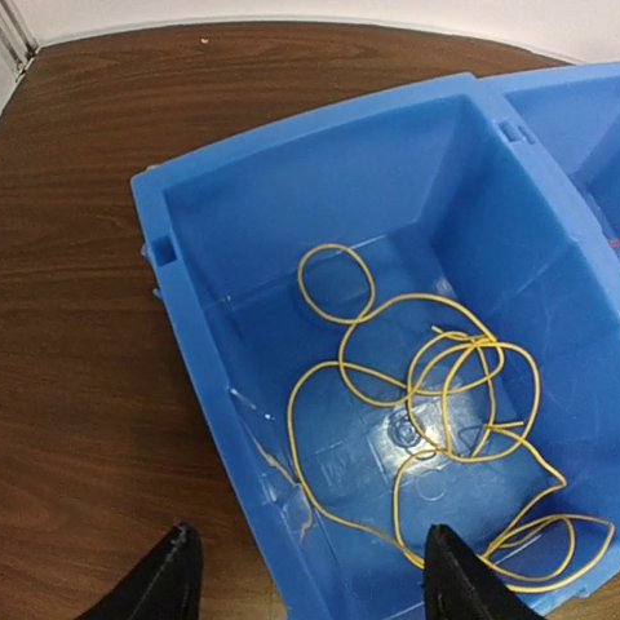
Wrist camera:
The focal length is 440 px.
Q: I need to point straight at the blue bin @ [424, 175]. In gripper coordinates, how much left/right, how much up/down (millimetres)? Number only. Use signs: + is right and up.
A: 57, 70
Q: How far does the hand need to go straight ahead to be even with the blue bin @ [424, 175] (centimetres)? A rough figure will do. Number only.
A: 16
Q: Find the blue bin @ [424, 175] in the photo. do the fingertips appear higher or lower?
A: lower
